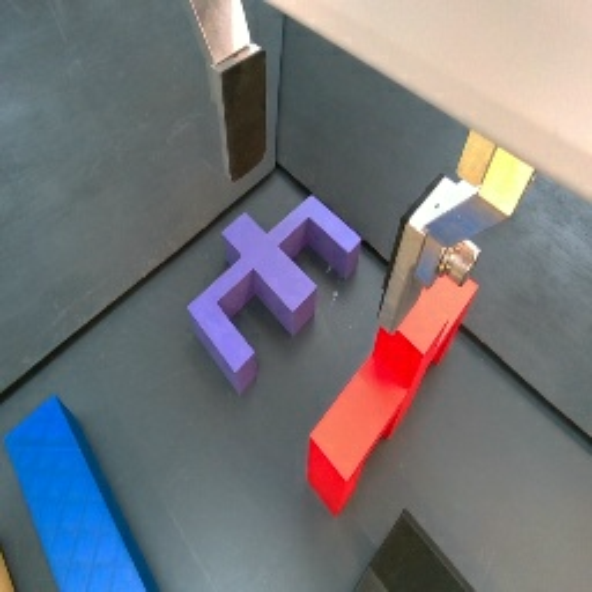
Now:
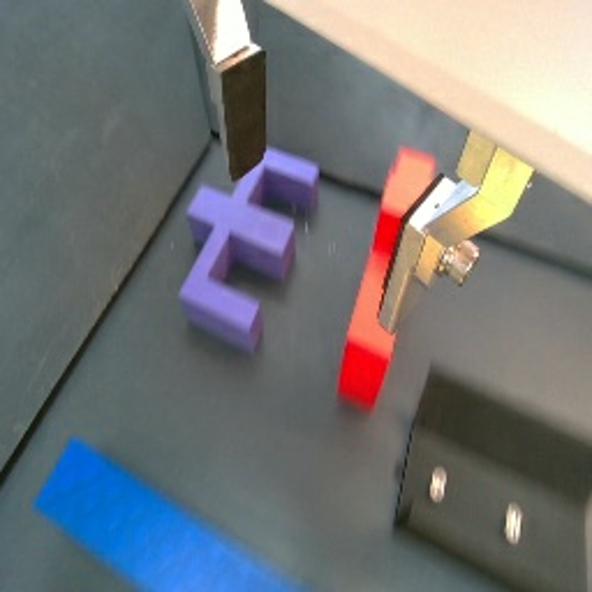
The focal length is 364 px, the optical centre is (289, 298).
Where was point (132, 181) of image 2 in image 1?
[186, 185]
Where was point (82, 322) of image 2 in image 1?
[105, 293]
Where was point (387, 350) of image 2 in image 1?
[349, 470]
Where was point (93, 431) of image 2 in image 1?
[82, 395]
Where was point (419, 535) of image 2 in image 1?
out of view
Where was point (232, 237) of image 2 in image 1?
[255, 272]
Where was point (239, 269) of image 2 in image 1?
[258, 306]
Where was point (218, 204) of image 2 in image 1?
[252, 237]
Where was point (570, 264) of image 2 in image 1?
out of view
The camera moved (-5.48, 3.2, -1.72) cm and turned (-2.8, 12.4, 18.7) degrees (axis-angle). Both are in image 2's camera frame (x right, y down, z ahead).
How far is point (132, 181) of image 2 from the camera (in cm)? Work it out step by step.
In image 1: (186, 185)
Lens distortion: small, but non-square pixels can throw off triangulation
Estimated depth ≈ 35.4 cm
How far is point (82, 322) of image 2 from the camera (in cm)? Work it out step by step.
In image 1: (105, 293)
Lens distortion: small
Corrected for the turn = (105, 293) rotated by (2.8, -12.4, -18.7) degrees = (1, 355)
Shift in x = 1 - 82 = -81 px
Pixels from centre = 1 - 289 = -288 px
Depth = (focal length × move right - pixels from centre × move ahead) / shift = (364 × (-5.48) - (-288) × (-1.72)) / (-81) = (-1994.72 - 495.36) / (-81) = -2490.08 / (-81) = 30.7 cm
